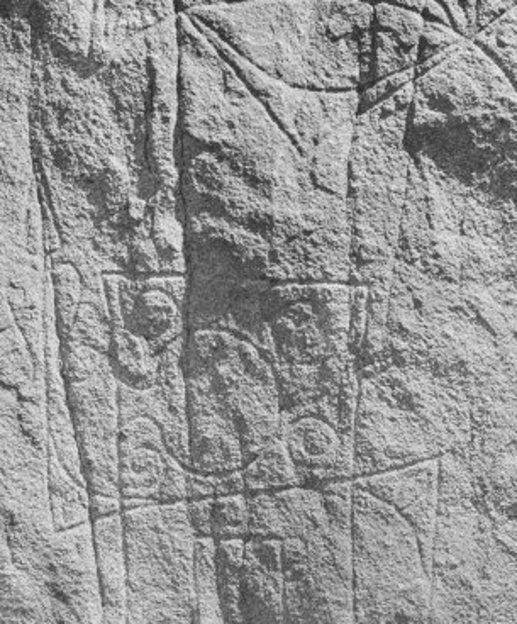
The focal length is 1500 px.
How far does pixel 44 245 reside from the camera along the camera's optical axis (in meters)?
2.10

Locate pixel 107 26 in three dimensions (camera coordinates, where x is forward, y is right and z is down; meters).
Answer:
(2.05, -0.21, -0.39)

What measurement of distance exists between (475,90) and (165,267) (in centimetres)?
49

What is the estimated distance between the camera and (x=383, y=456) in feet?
7.02

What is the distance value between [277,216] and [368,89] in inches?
8.5

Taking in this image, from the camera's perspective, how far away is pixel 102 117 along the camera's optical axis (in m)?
2.07

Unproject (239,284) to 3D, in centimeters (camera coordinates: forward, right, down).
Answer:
(211, -3, -4)

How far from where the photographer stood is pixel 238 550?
2.19 metres

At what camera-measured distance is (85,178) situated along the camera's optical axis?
6.84 feet

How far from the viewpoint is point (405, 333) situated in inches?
83.0

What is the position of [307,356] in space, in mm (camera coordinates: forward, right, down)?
(2126, 70, 64)

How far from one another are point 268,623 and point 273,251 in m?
0.55

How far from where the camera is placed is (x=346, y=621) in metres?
2.18

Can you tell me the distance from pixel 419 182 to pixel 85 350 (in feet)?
1.72

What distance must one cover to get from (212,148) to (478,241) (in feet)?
1.29

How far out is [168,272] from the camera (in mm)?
2111

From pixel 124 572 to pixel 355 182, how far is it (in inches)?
25.8

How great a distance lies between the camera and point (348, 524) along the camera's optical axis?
85.1 inches
